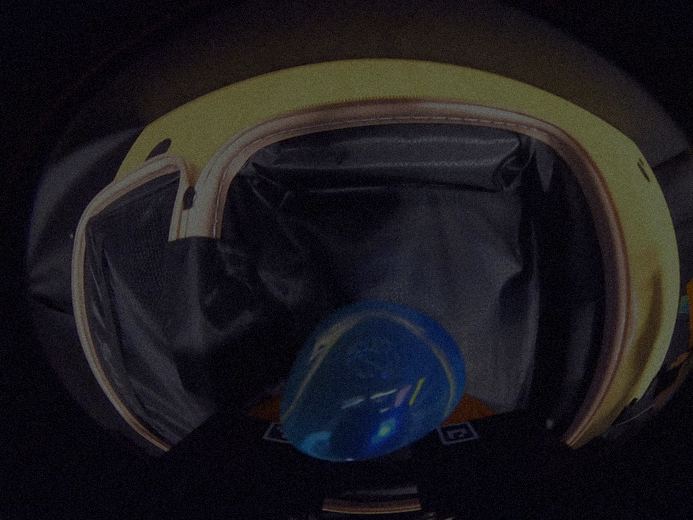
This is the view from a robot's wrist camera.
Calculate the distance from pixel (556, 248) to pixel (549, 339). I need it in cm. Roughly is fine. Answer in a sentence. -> Measured point to point, pixel (556, 248) and pixel (549, 339) are 7 cm apart.
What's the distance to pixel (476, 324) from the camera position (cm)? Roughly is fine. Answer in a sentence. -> Pixel (476, 324) is at a depth of 12 cm.
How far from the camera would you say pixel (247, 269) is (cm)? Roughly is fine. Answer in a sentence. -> Pixel (247, 269) has a depth from the camera of 12 cm.
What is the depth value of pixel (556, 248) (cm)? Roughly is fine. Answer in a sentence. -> The camera is separated from pixel (556, 248) by 10 cm.
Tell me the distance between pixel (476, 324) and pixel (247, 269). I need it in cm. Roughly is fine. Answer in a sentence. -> From pixel (476, 324) to pixel (247, 269) it is 14 cm.
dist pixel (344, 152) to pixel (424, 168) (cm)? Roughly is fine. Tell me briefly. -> Straight-line distance, pixel (344, 152) to pixel (424, 168): 5 cm.
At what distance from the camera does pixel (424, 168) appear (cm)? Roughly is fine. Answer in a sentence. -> The camera is separated from pixel (424, 168) by 12 cm.
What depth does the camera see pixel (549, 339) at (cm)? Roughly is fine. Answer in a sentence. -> From the viewpoint of this photo, pixel (549, 339) is 10 cm away.
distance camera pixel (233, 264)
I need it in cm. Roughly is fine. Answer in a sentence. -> From the look of it, pixel (233, 264) is 11 cm from the camera.
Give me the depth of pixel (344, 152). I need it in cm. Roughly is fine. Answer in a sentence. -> Pixel (344, 152) lies at roughly 11 cm from the camera.
